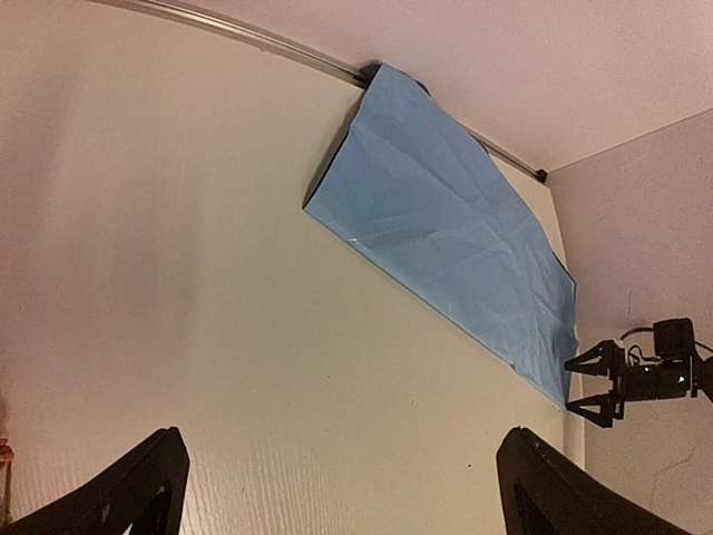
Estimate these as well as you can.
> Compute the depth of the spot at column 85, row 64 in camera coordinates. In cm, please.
21.0
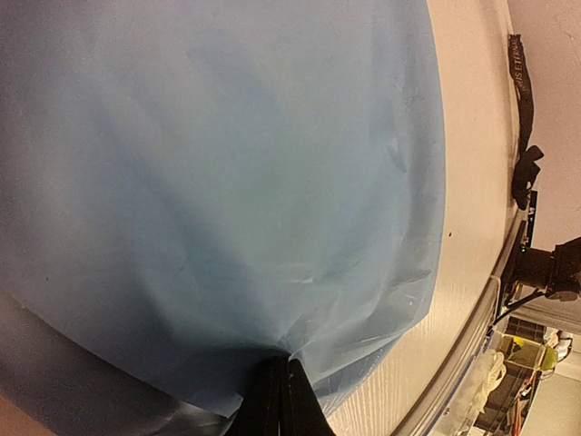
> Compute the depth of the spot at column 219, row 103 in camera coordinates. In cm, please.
7.5
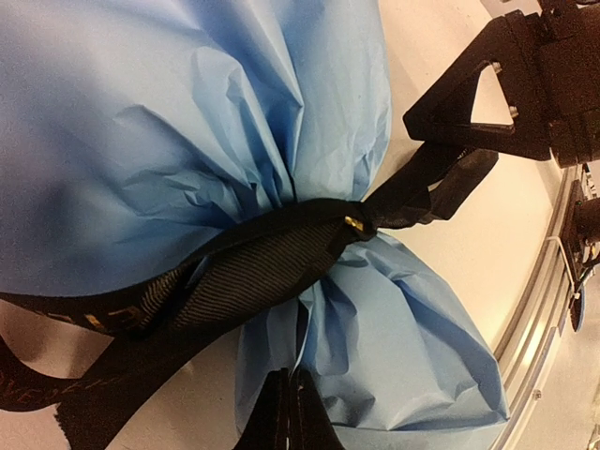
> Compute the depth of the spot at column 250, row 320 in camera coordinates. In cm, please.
10.7
